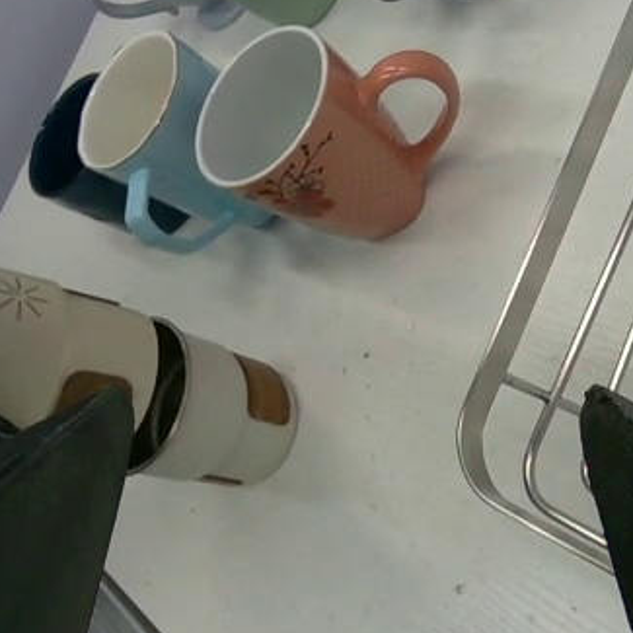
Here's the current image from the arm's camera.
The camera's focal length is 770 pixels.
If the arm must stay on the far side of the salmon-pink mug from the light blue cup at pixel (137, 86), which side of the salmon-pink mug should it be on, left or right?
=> right
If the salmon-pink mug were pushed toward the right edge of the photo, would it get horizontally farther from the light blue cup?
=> yes
